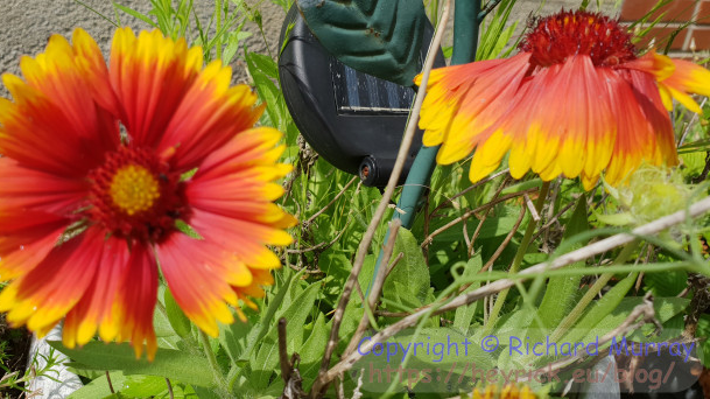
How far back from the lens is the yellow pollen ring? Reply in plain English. Relative to the camera, the yellow pollen ring sits at a depth of 0.208 meters.
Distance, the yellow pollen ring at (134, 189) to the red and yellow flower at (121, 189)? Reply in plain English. The red and yellow flower at (121, 189) lies at a distance from the yellow pollen ring at (134, 189) of about 0.003 meters.
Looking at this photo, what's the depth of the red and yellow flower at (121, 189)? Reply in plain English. Looking through the camera, the red and yellow flower at (121, 189) is about 0.206 meters away.
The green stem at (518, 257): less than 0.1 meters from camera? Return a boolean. False
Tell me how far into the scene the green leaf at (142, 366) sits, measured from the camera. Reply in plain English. The green leaf at (142, 366) has a depth from the camera of 0.242 meters.
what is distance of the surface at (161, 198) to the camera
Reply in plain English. The range from the camera to the surface at (161, 198) is 0.211 meters.
